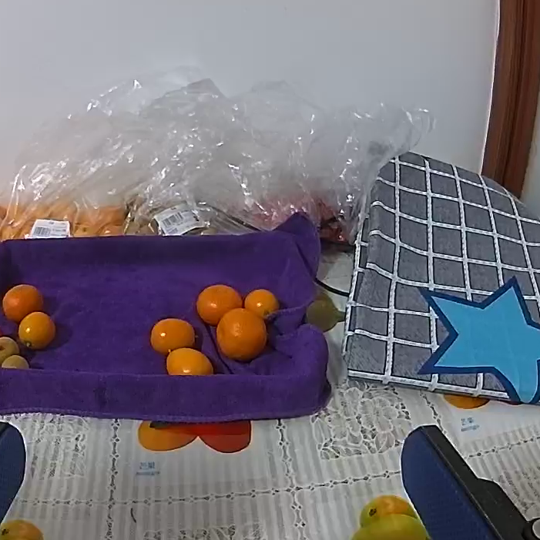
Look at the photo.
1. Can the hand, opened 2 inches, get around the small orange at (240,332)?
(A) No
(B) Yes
B
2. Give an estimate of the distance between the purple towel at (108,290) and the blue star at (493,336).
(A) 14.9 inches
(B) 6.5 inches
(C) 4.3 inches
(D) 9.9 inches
A
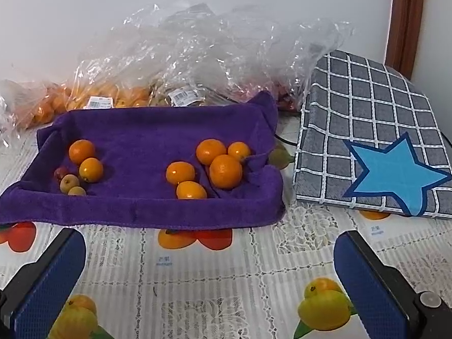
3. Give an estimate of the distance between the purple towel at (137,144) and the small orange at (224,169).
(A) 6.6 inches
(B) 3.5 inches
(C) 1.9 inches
A
